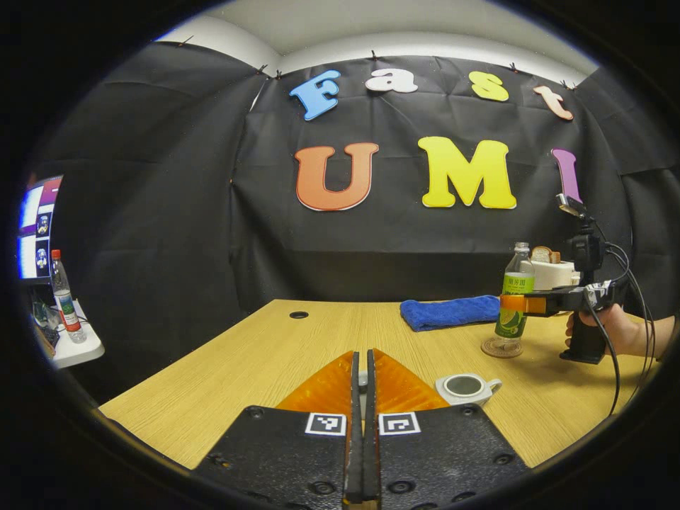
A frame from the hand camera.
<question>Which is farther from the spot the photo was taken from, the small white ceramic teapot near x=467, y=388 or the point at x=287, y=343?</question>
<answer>The point at x=287, y=343</answer>
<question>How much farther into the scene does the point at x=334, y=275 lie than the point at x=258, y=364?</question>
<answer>422 millimeters</answer>
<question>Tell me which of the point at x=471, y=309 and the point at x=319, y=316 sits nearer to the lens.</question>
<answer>The point at x=471, y=309</answer>
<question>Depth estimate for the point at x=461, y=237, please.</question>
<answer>648 millimeters</answer>
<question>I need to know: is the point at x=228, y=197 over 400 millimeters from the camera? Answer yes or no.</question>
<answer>Yes</answer>
